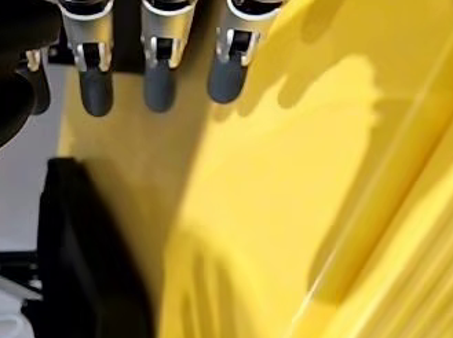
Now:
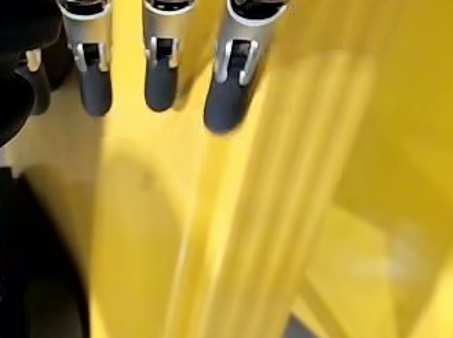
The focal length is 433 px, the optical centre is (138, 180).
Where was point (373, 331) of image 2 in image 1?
out of view
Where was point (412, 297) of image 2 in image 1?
out of view
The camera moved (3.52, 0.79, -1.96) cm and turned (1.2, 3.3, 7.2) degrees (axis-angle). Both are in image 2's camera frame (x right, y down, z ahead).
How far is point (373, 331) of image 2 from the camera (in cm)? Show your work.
Same point in image 1: out of view, so can't triangulate
Estimated depth ≈ 52.2 cm
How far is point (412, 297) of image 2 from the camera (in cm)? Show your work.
Same point in image 1: out of view, so can't triangulate
Estimated depth ≈ 47.1 cm
